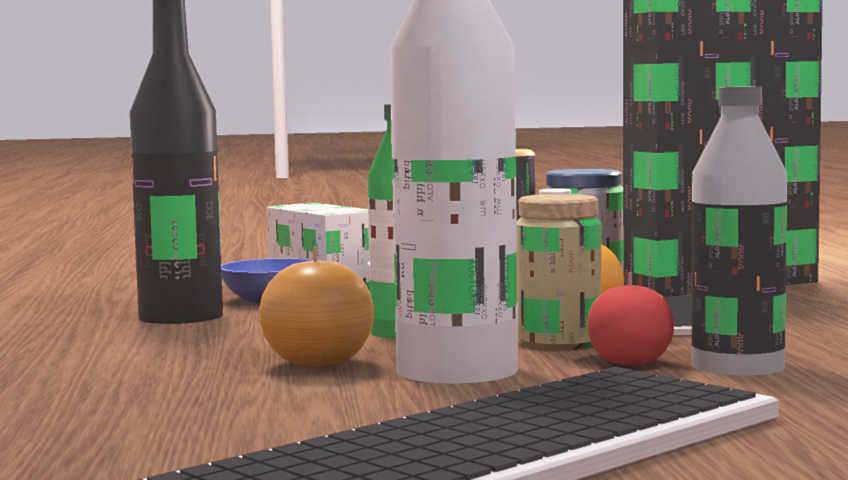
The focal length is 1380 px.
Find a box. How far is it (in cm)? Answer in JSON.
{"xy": [321, 232], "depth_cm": 137.3}
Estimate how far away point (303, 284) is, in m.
0.988
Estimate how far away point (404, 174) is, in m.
0.956
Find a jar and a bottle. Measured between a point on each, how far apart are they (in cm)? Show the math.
Jar: pixel (557, 269), depth ≈ 105.1 cm
Bottle: pixel (739, 244), depth ≈ 95.4 cm
Offset in the image plane ≈ 11.8 cm
Depth offset = 105.1 − 95.4 = 9.7 cm
Total distance = √(offset in the image plane² + depth offset²) = √(11.8² + 9.7²) = 15.3 cm
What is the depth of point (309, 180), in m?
2.942
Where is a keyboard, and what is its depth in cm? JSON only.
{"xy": [515, 434], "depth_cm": 75.2}
